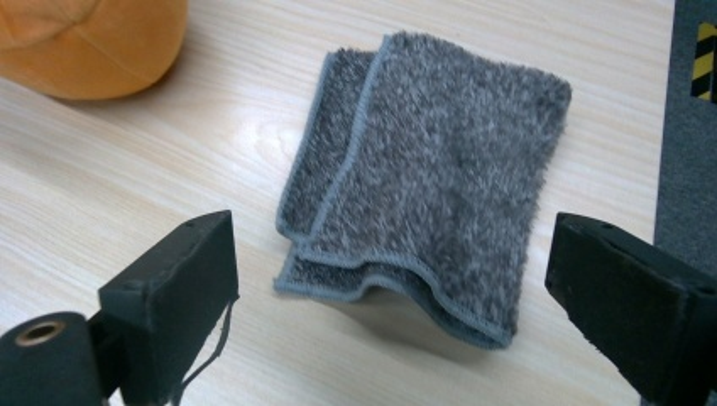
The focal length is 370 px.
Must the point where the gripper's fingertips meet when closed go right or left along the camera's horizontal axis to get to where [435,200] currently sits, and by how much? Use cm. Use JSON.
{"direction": "right", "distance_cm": 2.4}

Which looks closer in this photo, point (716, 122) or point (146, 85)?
point (146, 85)

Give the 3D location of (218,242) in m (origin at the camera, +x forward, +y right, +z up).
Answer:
(0.086, -0.032, -0.009)

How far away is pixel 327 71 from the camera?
22.1 centimetres

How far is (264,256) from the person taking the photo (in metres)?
0.19

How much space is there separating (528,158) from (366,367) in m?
0.14

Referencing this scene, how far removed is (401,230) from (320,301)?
0.06m

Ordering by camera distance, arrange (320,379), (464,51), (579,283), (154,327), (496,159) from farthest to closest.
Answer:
(464,51) → (496,159) → (320,379) → (579,283) → (154,327)

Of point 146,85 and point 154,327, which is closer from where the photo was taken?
point 154,327

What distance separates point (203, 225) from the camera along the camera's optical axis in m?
0.09

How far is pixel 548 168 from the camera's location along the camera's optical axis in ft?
0.70

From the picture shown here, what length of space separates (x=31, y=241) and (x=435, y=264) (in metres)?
0.20

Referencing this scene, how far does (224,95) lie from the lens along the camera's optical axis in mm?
233

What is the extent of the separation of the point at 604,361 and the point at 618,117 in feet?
0.49

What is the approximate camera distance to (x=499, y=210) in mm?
184

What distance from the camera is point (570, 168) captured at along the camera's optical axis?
21.3 cm

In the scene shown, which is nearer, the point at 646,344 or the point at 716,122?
the point at 646,344

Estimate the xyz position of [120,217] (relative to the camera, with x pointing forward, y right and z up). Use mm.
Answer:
(196, -127, -8)

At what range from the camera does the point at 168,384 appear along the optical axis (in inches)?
2.60

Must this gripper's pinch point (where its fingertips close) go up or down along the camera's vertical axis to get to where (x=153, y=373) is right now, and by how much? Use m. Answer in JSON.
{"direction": "down", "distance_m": 0.023}

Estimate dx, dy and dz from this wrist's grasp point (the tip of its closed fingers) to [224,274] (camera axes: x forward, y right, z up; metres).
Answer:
(-0.024, -0.041, -0.011)

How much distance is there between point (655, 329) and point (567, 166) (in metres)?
0.17

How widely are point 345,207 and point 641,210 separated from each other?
6.47 inches

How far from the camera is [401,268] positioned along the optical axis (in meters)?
0.14

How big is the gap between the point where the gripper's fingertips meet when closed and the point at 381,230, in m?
0.04

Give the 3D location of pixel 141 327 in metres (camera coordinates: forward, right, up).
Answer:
(0.061, -0.036, -0.021)

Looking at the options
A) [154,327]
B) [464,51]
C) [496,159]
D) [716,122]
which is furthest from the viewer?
[716,122]
